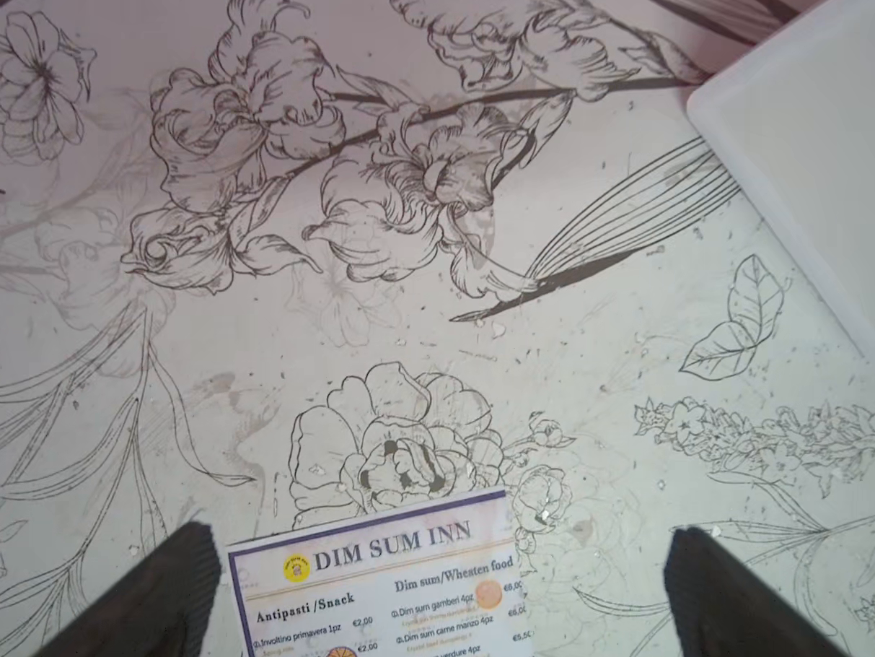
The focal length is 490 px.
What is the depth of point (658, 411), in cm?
24.6
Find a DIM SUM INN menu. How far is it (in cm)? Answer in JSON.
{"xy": [389, 620], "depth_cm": 24.1}
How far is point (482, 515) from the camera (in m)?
0.241
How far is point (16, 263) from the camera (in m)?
0.229
